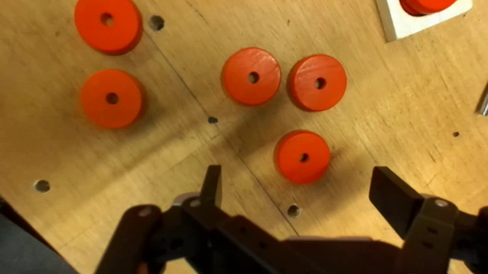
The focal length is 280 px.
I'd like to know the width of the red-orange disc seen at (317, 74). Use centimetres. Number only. 3.7
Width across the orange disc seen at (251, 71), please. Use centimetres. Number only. 3.7
